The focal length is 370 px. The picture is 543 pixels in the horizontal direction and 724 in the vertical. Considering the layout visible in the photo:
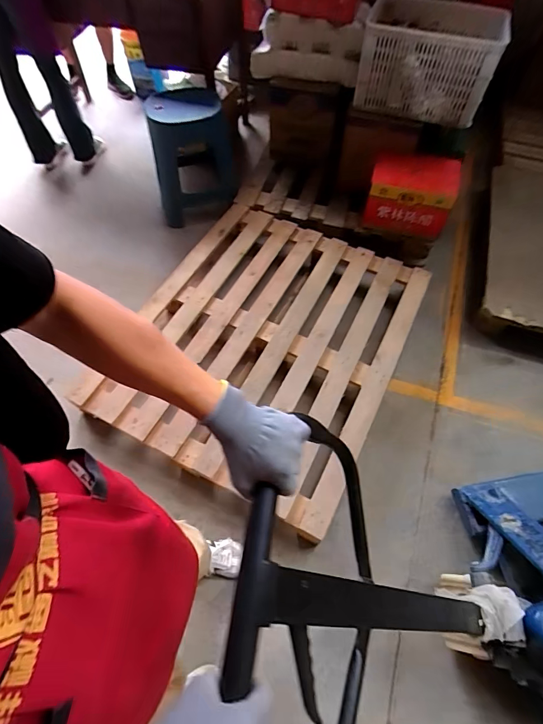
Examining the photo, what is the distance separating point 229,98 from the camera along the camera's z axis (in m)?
2.127

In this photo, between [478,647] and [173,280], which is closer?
[478,647]

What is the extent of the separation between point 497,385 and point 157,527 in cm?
156.1

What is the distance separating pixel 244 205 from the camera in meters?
1.883

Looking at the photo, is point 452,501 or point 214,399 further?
point 452,501

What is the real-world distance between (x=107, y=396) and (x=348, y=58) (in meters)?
1.754

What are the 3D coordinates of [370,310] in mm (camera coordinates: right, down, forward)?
(435, -224, 1627)

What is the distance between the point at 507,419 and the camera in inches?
54.73

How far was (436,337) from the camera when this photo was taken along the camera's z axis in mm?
1626

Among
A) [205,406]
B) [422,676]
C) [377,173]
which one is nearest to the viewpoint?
[205,406]

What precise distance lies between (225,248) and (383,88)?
0.925m

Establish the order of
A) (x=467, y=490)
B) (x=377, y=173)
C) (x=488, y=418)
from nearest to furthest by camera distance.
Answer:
(x=467, y=490)
(x=488, y=418)
(x=377, y=173)

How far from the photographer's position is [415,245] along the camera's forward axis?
1.820m

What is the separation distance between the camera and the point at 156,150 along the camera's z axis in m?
2.142

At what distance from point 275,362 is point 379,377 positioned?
0.397 m

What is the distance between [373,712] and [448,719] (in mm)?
202

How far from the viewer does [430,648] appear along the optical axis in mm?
1066

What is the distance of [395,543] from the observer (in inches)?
48.11

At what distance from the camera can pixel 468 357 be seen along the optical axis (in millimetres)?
1651

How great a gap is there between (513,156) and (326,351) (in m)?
1.787

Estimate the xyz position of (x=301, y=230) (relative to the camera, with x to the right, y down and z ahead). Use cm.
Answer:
(14.2, -62.3, 176.2)

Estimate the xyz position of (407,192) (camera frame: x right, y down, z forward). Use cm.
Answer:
(59.0, -73.6, 161.4)

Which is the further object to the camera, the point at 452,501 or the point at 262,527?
the point at 452,501
